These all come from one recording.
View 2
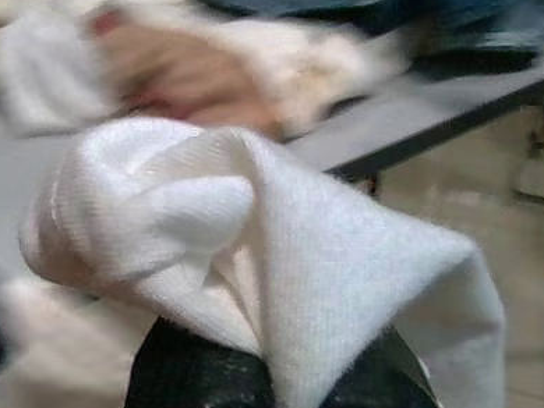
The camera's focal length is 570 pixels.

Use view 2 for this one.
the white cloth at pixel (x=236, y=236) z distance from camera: 6.8cm
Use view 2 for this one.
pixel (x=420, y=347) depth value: 8.8cm
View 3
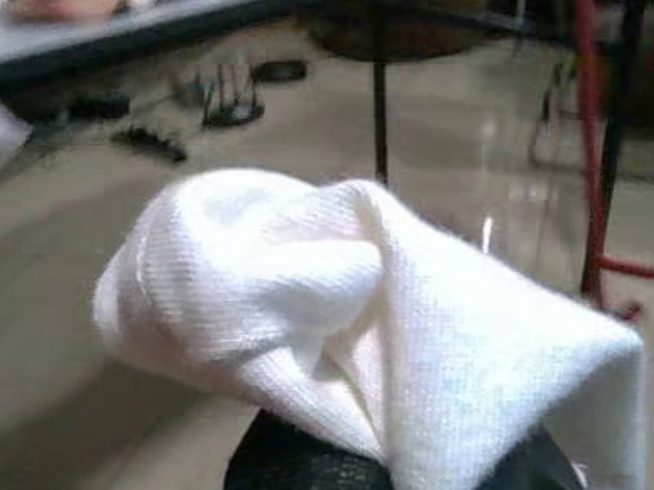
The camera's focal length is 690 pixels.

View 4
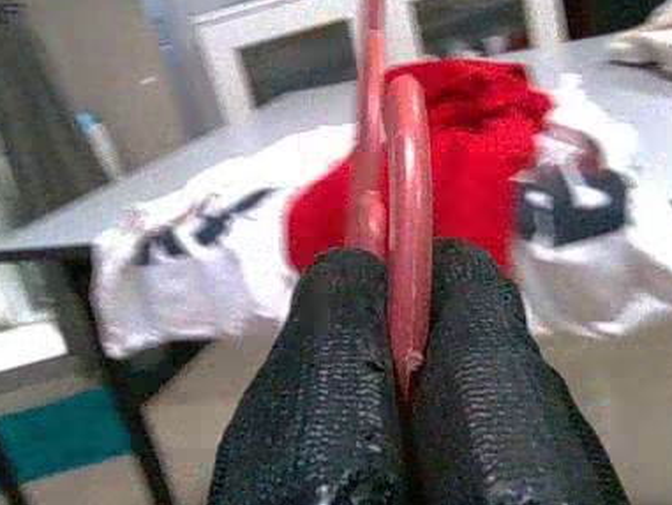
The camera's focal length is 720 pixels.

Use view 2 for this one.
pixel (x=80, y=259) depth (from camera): 6.8cm
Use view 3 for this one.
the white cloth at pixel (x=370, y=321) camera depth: 6.9cm
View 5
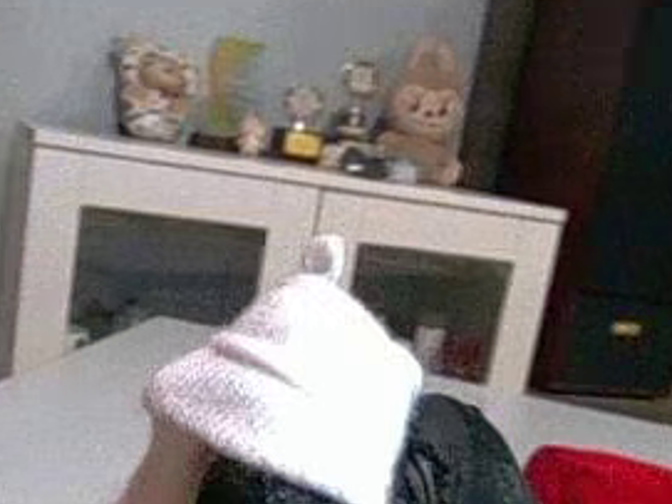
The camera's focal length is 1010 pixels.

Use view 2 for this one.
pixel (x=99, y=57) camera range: 38.3cm
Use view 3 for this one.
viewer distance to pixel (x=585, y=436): 7.9cm
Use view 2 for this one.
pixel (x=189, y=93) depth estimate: 33.3cm
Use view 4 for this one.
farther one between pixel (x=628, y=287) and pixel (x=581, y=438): Pixel (x=628, y=287)
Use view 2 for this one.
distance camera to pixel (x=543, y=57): 46.1cm
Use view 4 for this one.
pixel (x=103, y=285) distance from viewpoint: 67.7cm
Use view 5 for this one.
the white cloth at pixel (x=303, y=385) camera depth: 7.6cm
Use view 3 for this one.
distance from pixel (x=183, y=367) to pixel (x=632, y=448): 5.4cm
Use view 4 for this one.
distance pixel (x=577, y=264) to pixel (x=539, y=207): 4.5cm
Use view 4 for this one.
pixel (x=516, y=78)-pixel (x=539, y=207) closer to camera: Pixel (x=539, y=207)
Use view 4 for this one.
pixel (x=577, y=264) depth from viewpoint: 46.3cm
